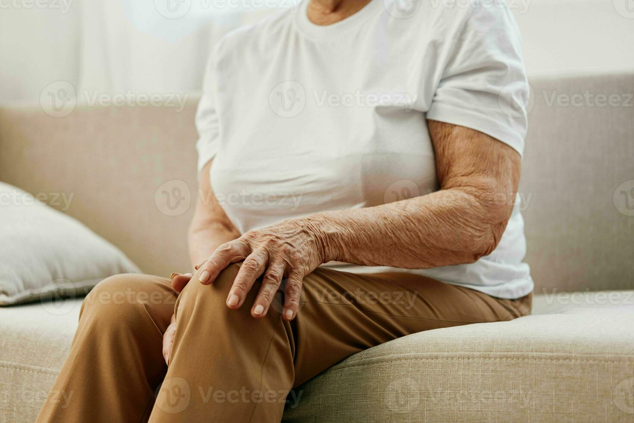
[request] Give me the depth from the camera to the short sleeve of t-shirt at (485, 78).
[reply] 47 inches
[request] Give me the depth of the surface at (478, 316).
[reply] 47 inches
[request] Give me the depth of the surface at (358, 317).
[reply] 43 inches
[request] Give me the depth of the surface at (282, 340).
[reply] 39 inches
